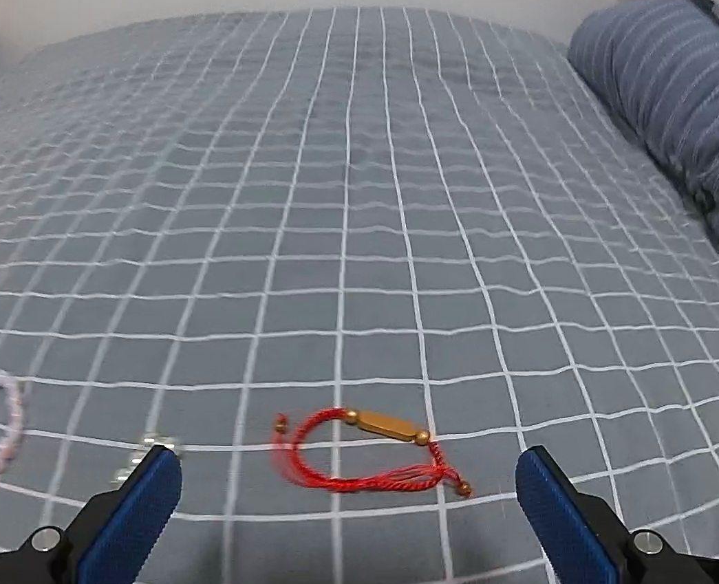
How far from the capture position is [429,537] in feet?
0.538

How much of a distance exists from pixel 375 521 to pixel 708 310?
0.353 meters

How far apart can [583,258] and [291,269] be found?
244 mm

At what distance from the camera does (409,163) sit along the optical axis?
1.393 ft

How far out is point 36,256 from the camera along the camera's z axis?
0.289 m

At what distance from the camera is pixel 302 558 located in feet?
0.507

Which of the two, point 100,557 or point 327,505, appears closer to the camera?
point 100,557

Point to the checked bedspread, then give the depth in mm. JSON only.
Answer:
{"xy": [342, 177], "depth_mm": 395}

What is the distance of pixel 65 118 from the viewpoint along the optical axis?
0.521 m

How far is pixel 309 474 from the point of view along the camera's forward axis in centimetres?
18.2

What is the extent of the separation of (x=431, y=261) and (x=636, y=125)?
537 mm

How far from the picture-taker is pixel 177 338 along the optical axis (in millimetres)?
240

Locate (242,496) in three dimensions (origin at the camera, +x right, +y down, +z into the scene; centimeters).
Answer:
(-5.4, 9.3, 17.3)

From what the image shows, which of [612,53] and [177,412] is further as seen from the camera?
[612,53]

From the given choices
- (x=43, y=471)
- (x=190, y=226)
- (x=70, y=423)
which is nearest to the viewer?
(x=43, y=471)

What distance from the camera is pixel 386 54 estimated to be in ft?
2.122

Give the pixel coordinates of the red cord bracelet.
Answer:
(363, 455)

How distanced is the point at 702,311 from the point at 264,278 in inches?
14.90

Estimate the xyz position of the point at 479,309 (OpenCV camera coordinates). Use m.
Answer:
(0.080, 0.011, 0.276)
